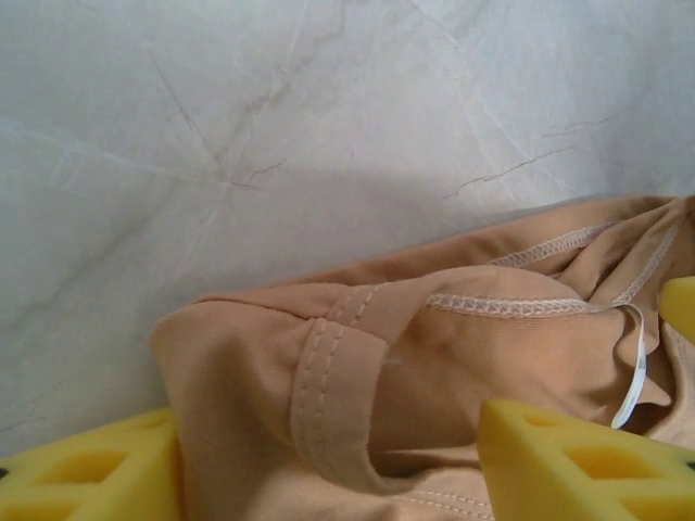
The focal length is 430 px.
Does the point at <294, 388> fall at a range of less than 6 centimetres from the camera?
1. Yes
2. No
2

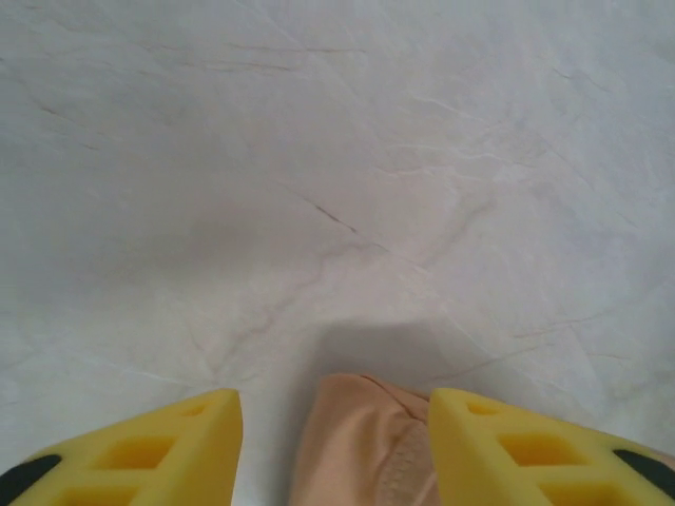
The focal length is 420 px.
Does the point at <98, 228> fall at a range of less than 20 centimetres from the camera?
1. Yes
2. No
1

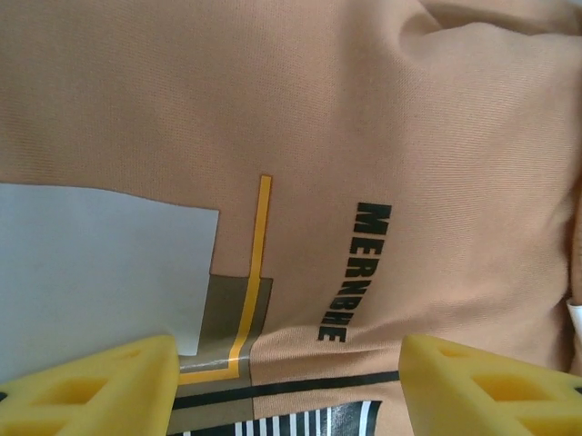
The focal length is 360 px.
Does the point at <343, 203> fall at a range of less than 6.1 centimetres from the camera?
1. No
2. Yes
1

